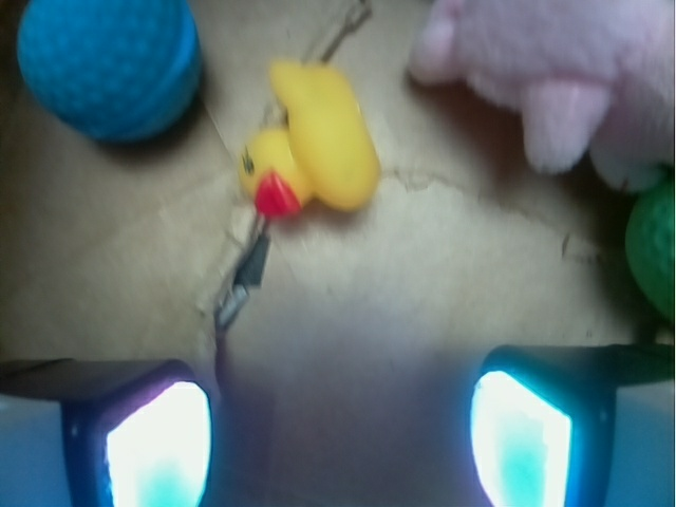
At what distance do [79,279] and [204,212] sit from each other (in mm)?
40

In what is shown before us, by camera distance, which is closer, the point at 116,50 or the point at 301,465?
the point at 116,50

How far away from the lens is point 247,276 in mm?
91

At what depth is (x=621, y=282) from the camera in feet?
0.277

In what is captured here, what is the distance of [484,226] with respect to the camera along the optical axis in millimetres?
88

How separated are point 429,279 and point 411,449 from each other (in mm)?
43

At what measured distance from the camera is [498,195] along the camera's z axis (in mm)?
88

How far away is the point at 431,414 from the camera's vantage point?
0.282 ft

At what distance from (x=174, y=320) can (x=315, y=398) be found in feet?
0.138

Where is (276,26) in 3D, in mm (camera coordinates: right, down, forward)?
(-13, -64, 93)

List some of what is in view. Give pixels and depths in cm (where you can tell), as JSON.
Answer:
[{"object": "teal ball", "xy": [111, 63], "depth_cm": 6.6}, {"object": "pink plush bunny", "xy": [570, 86]}, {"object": "yellow duck", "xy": [312, 148], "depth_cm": 7.4}, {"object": "green ball", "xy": [654, 248], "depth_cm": 6.8}]

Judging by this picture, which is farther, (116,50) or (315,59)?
(315,59)

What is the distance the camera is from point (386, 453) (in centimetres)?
8.6

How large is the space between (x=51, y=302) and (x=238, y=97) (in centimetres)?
7.8

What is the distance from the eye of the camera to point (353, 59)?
92mm

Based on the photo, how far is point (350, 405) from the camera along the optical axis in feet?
0.287

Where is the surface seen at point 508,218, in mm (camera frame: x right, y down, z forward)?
(48, -10, 87)
